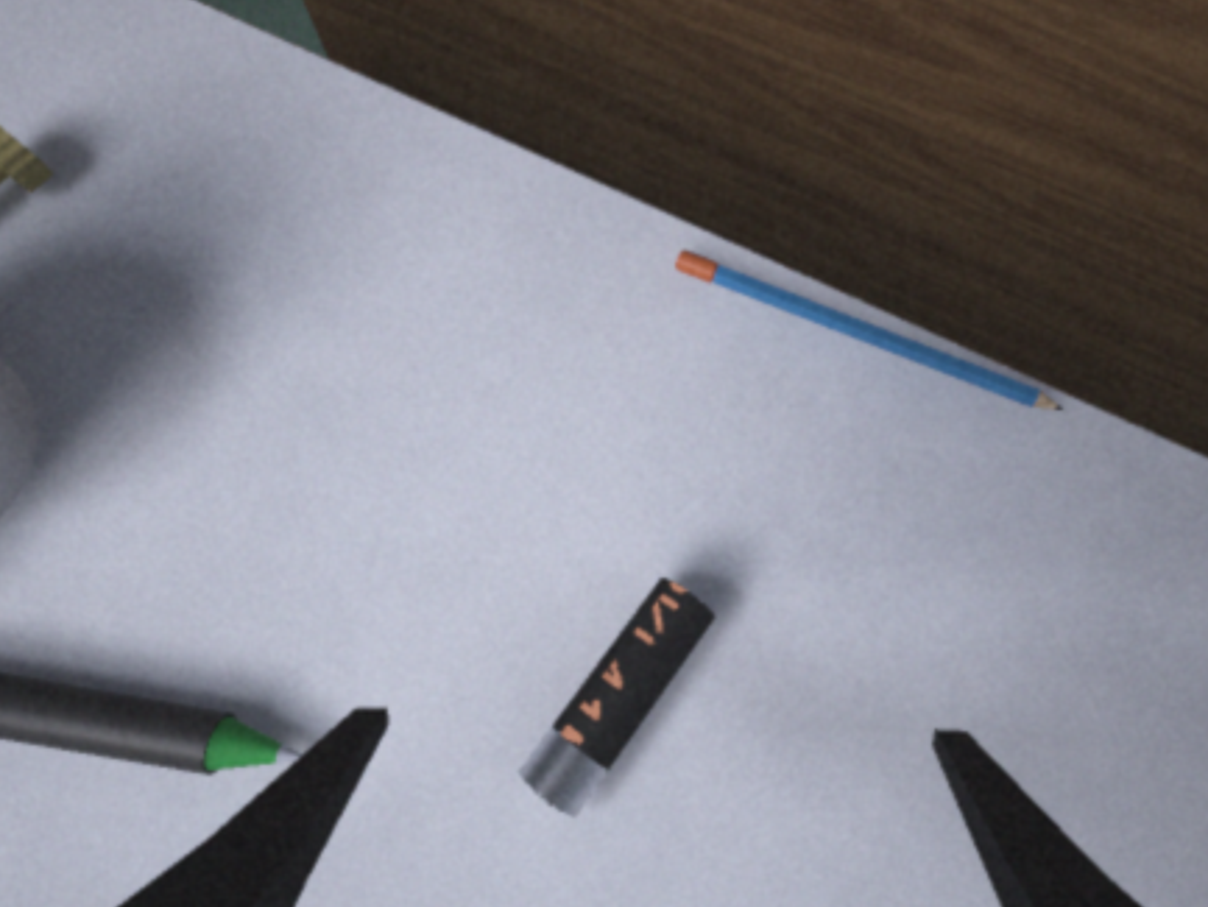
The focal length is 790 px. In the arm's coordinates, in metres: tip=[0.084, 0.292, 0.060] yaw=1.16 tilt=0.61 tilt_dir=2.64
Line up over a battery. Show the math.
Battery: at (615, 699)
Going straight down, the gripper lands at: (642, 717)
Gap right in the picture ≈ -0.009 m
Gap up in the picture ≈ 0.005 m
Picture right, in the arm's axes = (cos(yaw), sin(yaw)) = (cos(1.16), sin(1.16)) = (0.399, 0.917)
Picture up, in the arm's axes = (-sin(yaw), cos(yaw)) = (-0.917, 0.399)
Move = gap right × picture right + gap up × picture up = -0.009 × (0.399, 0.917) + 0.005 × (-0.917, 0.399) = (-0.008, -0.006) m
Target = tip + move = (0.084, 0.292) + (-0.008, -0.006) = (0.076, 0.286) m
Length of the move = √((-0.008)² + (-0.006)²) = 0.010 m
Lined up before moving (within 0.02 m)? 0.010 < 0.02, so yes
